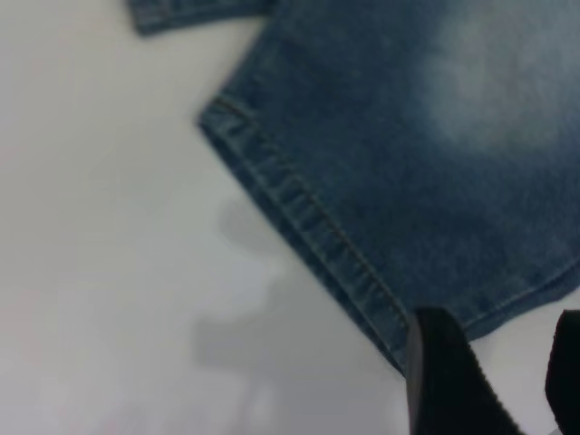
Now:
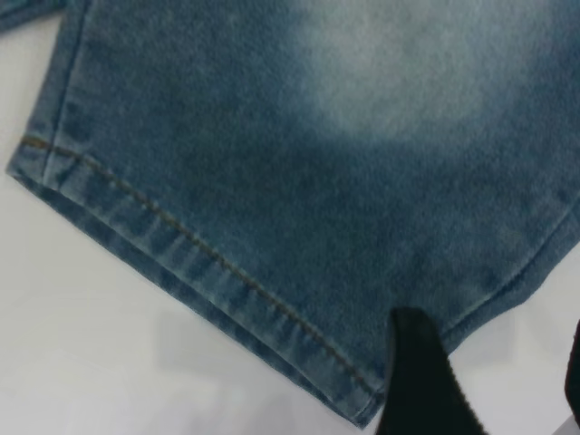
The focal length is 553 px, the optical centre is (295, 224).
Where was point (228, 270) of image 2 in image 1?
[332, 229]
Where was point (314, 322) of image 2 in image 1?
[388, 284]
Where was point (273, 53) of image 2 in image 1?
[408, 71]
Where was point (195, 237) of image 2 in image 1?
[313, 198]
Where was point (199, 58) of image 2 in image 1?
[353, 65]
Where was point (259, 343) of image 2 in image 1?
[341, 291]
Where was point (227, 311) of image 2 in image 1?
[323, 260]
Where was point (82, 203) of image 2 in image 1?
[241, 154]
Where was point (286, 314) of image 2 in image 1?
[368, 272]
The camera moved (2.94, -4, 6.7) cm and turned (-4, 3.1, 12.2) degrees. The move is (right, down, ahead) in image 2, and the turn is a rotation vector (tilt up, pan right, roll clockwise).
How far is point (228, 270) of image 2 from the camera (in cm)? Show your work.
Match in image 1: (332, 229)
Lens distortion: small
Corrected for the turn = (332, 229) rotated by (4, -3.1, -12.2) degrees = (298, 186)
Parallax in y = 186 − 270 = -84 px
Pixels from centre = 186 − 224 = -38 px
Depth = (focal length × move down − pixels from centre × move ahead) ÷ parallax = (553 × (-4) − (-38) × 6.7) ÷ (-84) = (-2212 − (-254.6)) ÷ (-84) = -1957.4 ÷ (-84) = 23.3 cm
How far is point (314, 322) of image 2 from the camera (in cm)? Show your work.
Match in image 1: (388, 284)
Lens distortion: small
Corrected for the turn = (388, 284) rotated by (4, -3.1, -12.2) degrees = (364, 228)
Parallax in y = 228 − 322 = -94 px
Pixels from centre = 228 − 224 = 4 px
Depth = (focal length × move down − pixels from centre × move ahead) ÷ parallax = (553 × (-4) − 4 × 6.7) ÷ (-94) = (-2212 − 26.8) ÷ (-94) = -2238.8 ÷ (-94) = 23.8 cm
